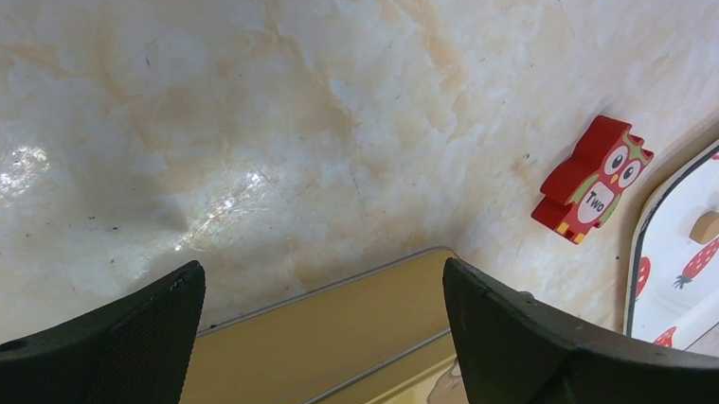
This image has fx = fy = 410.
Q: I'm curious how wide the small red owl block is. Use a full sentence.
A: The estimated width of the small red owl block is 2.6 inches.
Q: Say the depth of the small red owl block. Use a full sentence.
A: Measured from the camera, the small red owl block is 9.1 inches away.
